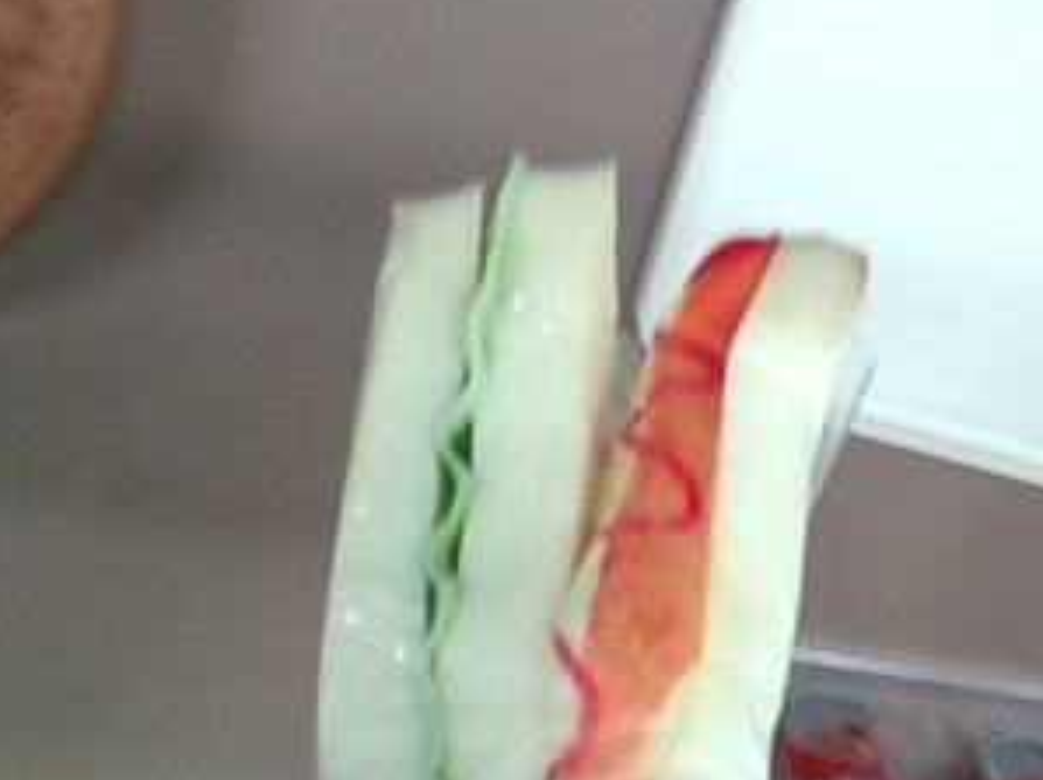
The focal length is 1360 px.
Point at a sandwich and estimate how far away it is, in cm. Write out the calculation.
Position in the image: (565, 571)
Edge pixels: (329, 588), (786, 676)
Apparent size = sqrt((786 - 329)**2 + (676 - 588)**2) = 465 px
Real size ~ 4.6 cm
Depth = focal length * real size / apparent size = 1360 * 4.6 / 465 = 13.5 cm
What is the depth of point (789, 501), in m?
0.144
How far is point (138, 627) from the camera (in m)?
0.618
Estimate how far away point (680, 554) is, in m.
0.135
